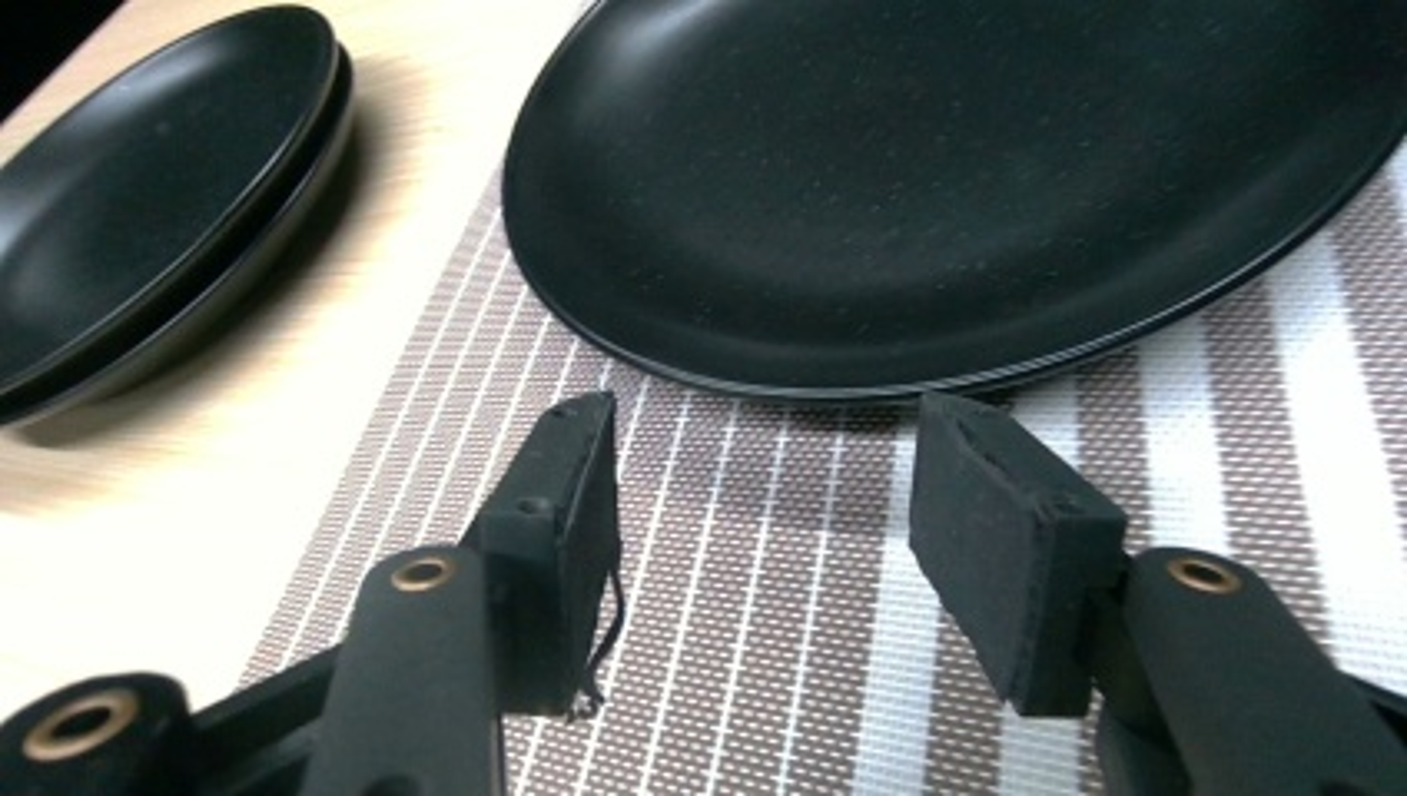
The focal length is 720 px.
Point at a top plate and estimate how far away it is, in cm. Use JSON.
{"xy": [857, 200], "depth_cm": 17.8}
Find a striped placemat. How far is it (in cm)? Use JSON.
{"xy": [794, 678], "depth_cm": 13.3}
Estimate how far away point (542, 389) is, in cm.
19.4
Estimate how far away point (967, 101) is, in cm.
18.2
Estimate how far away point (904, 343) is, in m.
0.14
